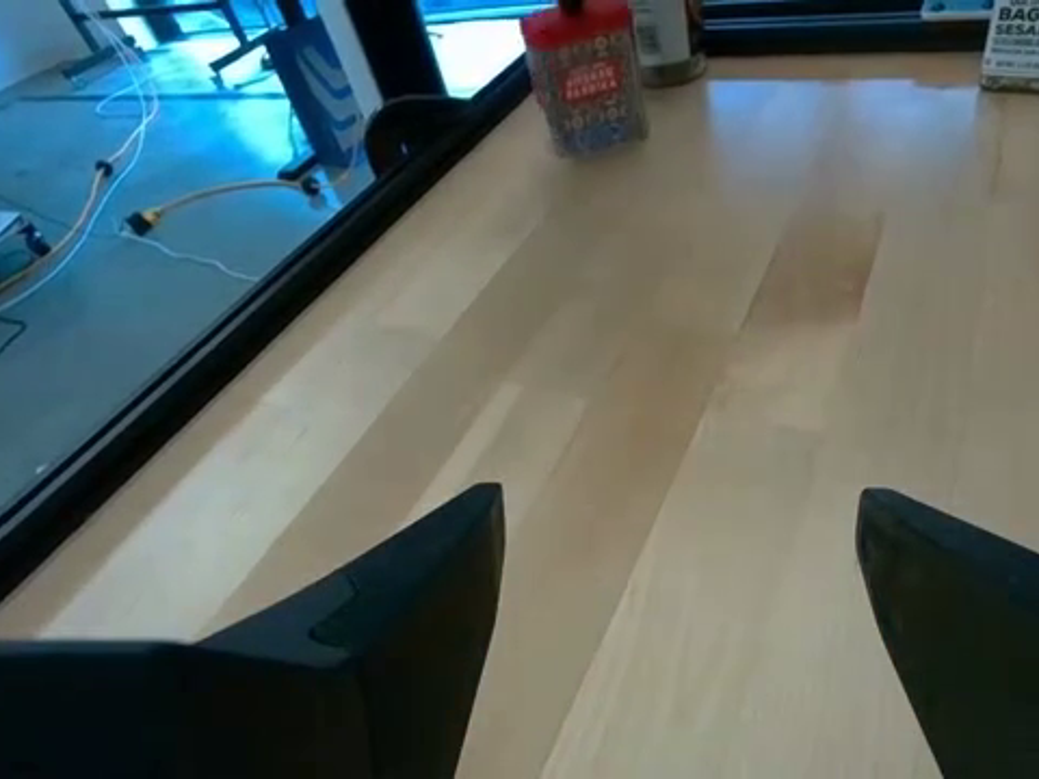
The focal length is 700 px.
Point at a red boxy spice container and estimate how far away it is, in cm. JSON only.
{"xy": [581, 46], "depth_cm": 41.8}
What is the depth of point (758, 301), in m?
0.326
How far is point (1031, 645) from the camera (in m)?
0.068
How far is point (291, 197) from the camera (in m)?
2.618
